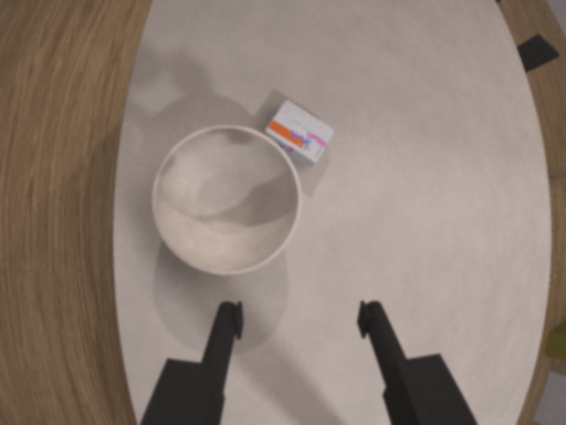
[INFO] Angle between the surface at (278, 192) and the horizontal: 54 degrees
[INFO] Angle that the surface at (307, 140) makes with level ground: 0 degrees
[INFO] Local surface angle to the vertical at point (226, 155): 42 degrees
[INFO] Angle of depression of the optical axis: 78 degrees
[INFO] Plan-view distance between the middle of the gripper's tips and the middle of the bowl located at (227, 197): 0.084 metres
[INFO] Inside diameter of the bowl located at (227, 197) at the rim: 0.128 metres
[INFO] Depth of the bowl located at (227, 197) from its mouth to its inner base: 0.053 metres
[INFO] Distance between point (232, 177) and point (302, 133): 0.089 metres
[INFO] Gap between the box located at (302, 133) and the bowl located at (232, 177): 0.023 metres
